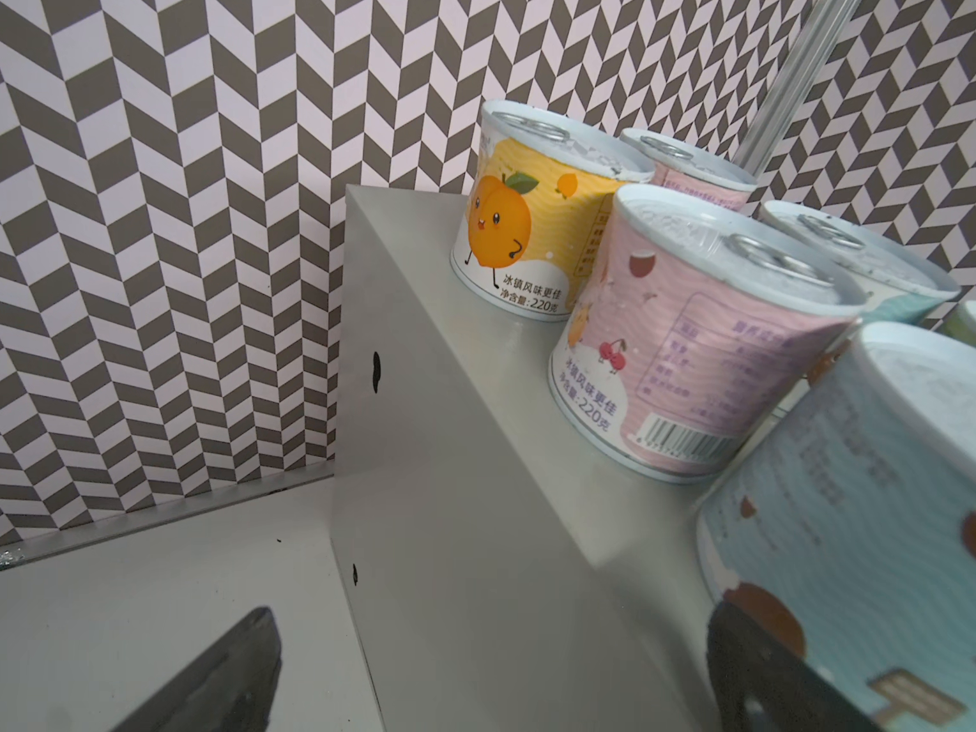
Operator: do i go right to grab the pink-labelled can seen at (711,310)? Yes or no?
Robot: Yes.
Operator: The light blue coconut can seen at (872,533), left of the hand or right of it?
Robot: Right.
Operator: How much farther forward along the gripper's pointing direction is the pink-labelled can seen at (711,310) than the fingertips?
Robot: 4.0 centimetres.
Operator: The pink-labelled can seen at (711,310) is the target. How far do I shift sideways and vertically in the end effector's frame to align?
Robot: 5.8 centimetres to the right, 5.6 centimetres up.
